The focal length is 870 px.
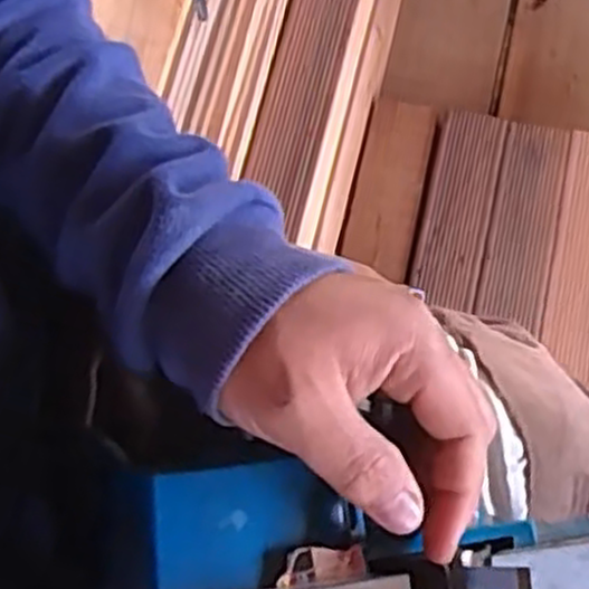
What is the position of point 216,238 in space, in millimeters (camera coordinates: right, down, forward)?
(-27, -20, 311)

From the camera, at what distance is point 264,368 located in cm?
28.5

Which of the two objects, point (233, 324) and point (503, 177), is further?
point (503, 177)

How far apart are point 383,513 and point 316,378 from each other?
0.170 feet

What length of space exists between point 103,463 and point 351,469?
151 mm

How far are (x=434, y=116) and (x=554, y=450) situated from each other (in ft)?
2.049

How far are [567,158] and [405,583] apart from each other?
27.61 inches

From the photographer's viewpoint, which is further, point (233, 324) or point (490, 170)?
point (490, 170)

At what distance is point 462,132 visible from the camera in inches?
37.02

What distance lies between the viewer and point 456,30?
997mm

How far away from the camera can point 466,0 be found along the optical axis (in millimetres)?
1017

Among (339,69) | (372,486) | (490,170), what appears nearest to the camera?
(372,486)

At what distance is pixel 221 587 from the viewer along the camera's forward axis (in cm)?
30.2

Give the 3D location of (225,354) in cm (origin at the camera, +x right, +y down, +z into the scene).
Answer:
(-2.2, 1.9, 29.0)

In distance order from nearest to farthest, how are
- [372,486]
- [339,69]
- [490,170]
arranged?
[372,486] → [339,69] → [490,170]

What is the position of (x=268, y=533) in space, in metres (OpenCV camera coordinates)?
(-0.008, 0.081, 0.309)

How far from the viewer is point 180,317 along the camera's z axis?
30.2cm

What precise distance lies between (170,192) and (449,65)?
73.5 centimetres

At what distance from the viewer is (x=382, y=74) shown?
0.949 meters

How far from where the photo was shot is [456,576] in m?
0.306

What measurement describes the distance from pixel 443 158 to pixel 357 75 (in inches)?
5.44

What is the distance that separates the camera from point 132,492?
39.5 cm
